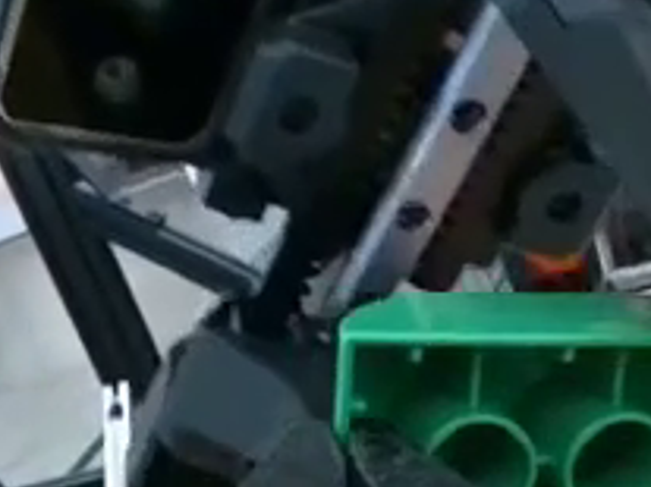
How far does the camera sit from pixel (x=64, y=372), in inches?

Looks like 145.7 in.

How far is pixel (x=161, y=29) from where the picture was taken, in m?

Pixel (x=161, y=29) sits about 0.174 m away.

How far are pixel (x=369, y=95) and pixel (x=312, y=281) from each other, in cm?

Around 3.7 cm, point to point.

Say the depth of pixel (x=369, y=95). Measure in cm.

Close to 17.8 cm.

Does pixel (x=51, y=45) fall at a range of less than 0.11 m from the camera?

No.

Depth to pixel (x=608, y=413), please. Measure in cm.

Estimated at 11.7 cm.

